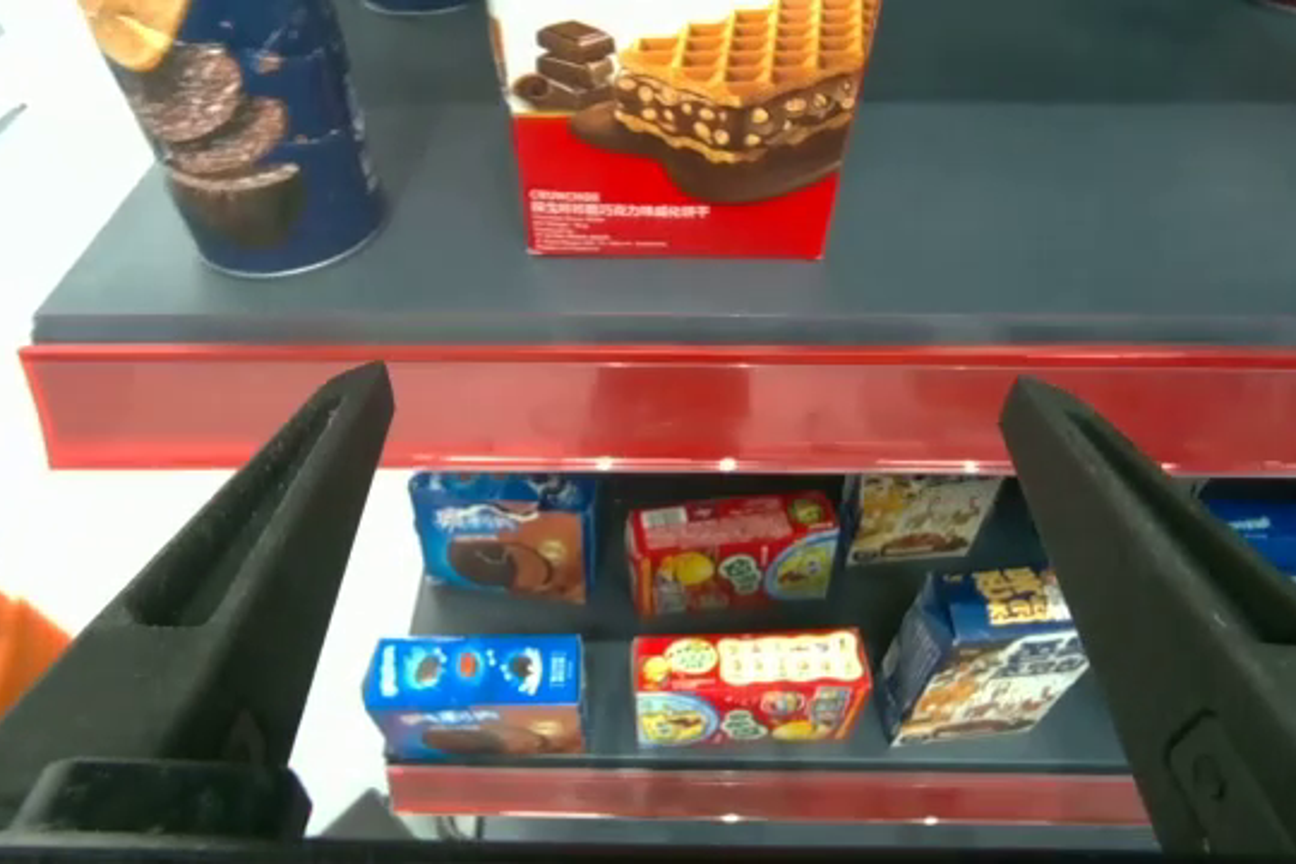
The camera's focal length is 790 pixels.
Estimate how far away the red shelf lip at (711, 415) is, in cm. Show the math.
Real size ≈ 4.0 cm
Endpoints: (711, 346), (711, 469)
Apparent size = 469 - 346 = 123 px
Distance from the camera = focal length * real size / apparent size = 790 * 4.0 / 123 = 25.7 cm
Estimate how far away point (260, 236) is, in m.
0.25
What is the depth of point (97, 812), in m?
0.06
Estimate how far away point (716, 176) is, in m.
0.24
